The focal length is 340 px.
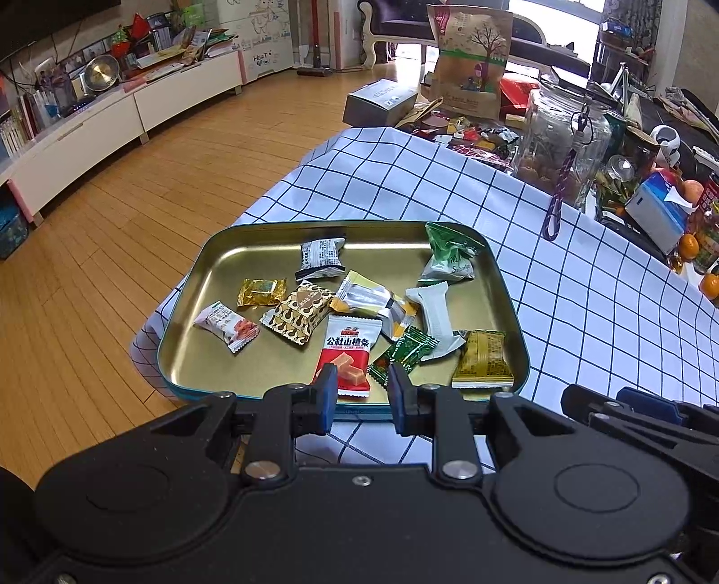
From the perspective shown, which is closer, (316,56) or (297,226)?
(297,226)

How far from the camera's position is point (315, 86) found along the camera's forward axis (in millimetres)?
1756

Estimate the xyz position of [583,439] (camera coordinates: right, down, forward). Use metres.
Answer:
(0.052, 0.035, 0.061)

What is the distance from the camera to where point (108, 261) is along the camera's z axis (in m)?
0.80

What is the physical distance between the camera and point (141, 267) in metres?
0.78

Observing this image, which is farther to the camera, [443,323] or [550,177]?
[550,177]

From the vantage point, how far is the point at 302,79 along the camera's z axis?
74.49 inches

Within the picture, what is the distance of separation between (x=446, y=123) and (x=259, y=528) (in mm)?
586

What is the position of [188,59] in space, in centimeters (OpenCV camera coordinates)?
(-97.6, -130.8, 134.7)

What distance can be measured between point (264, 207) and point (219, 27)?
1.98 m

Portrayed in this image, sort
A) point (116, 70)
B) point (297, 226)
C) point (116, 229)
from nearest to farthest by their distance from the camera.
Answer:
point (297, 226)
point (116, 229)
point (116, 70)

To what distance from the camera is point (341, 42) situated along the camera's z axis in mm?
1862

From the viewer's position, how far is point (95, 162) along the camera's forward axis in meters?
1.14

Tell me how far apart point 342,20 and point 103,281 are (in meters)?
2.18

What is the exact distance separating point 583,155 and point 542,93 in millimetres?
109

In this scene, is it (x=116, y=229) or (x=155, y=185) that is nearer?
(x=116, y=229)

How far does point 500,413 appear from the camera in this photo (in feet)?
0.27

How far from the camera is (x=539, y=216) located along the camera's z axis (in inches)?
14.71

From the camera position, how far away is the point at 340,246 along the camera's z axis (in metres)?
0.36

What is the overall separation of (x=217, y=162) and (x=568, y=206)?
119.6cm

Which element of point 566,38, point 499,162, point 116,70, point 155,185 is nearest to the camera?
point 499,162

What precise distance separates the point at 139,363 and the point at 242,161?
0.94 metres

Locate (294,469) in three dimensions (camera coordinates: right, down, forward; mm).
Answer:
(-14, 36, 61)
